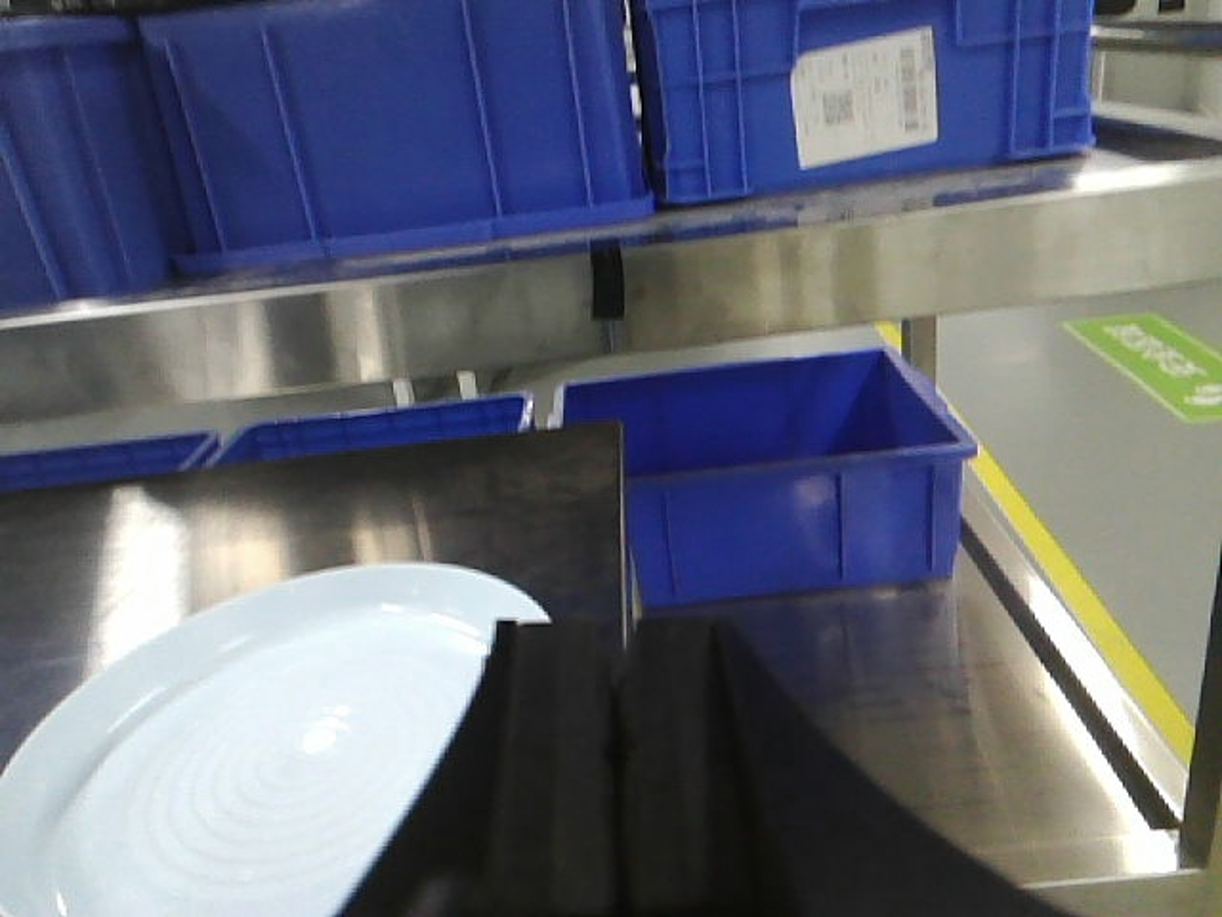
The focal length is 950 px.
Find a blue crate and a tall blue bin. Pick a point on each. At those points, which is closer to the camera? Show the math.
Blue crate: pixel (787, 476), depth ≈ 106.9 cm
Tall blue bin: pixel (354, 125), depth ≈ 68.5 cm
Comparison: 68.5 < 106.9
Answer: tall blue bin
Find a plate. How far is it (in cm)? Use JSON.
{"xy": [239, 765], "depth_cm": 33.0}
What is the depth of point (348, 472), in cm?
55.6
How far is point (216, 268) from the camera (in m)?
0.70
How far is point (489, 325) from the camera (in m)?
0.54
